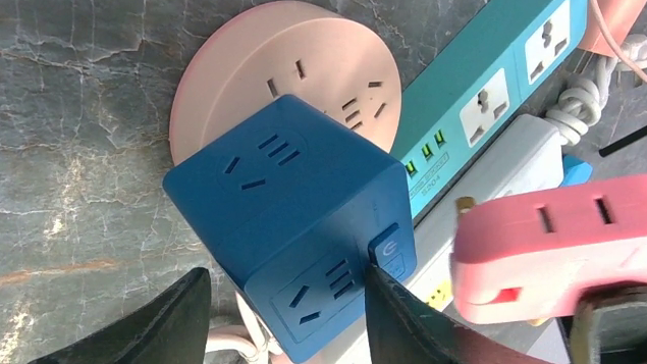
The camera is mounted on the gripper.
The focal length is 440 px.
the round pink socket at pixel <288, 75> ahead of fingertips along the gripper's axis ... 6.0 centimeters
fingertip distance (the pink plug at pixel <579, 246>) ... 8.5 centimeters
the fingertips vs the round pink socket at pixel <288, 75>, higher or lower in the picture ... lower
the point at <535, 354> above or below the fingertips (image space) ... below
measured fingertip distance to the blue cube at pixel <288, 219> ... 3.4 centimeters
